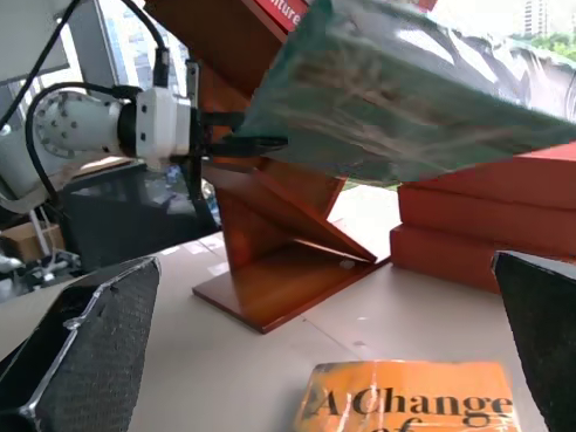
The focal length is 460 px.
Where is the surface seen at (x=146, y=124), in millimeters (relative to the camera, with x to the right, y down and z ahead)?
(-105, -68, 341)

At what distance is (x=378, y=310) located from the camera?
1.649 feet

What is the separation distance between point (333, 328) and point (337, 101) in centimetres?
28.2

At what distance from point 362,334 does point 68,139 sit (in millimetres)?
324

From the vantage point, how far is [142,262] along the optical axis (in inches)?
3.69

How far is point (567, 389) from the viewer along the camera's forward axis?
76 millimetres

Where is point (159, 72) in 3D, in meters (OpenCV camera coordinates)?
(-0.097, -0.109, 0.347)

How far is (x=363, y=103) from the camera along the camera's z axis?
270 millimetres

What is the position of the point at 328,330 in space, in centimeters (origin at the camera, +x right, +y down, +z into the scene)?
(4.2, 12.0, 48.2)

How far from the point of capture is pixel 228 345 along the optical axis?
484mm

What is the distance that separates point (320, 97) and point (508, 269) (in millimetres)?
199

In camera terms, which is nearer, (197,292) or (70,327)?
(70,327)

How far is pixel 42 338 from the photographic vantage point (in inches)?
2.55

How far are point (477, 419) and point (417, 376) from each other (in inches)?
2.18

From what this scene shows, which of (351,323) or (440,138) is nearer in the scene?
(440,138)

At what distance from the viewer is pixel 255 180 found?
0.480 metres

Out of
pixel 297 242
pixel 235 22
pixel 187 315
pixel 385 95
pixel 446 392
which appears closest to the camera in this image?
pixel 385 95

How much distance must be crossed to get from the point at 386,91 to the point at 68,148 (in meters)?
0.267

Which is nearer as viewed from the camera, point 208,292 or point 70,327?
point 70,327

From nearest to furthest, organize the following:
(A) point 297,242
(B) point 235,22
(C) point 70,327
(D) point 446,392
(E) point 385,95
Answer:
(C) point 70,327 < (E) point 385,95 < (D) point 446,392 < (B) point 235,22 < (A) point 297,242

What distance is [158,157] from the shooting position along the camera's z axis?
0.351 metres

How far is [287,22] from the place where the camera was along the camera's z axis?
1.378ft
